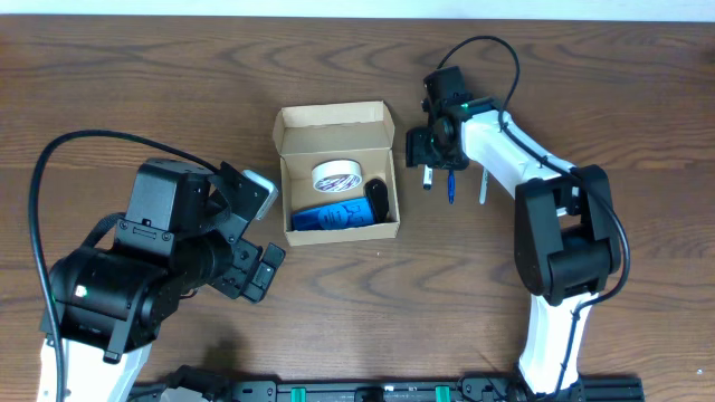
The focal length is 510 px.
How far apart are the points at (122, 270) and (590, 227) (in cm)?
45.9
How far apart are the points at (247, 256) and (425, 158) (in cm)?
42.7
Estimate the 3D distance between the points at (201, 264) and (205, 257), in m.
0.008
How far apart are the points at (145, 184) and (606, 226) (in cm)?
44.5
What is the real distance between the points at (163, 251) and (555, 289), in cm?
38.8
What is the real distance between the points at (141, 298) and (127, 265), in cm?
3.1
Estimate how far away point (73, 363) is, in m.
0.370
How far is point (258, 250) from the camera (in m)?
0.535
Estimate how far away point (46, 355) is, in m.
0.371
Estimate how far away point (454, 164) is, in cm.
87.8
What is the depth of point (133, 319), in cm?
37.1
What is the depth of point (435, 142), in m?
0.829
